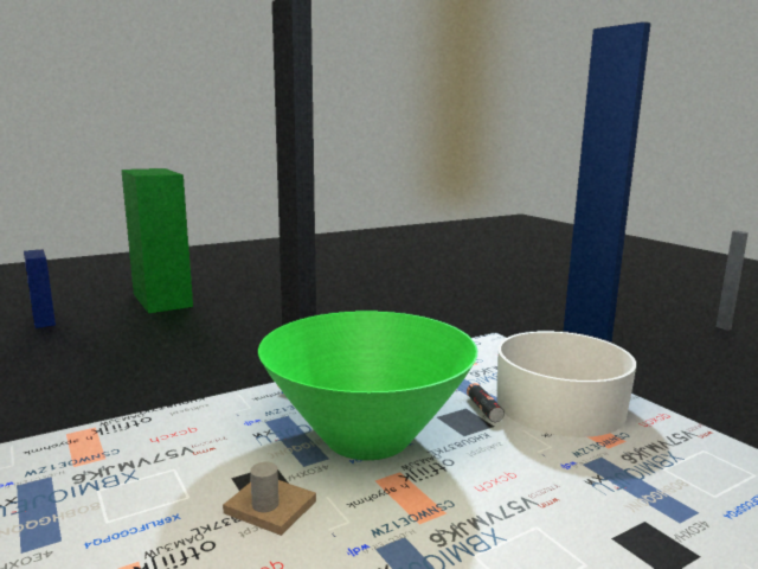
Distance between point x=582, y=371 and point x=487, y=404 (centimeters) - 18 centimeters
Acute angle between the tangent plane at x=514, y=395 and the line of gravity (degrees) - 3 deg
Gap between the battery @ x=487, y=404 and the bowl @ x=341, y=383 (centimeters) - 8 centimeters
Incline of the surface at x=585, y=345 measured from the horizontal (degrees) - 89 deg
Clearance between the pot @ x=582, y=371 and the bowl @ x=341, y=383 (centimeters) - 7 centimeters
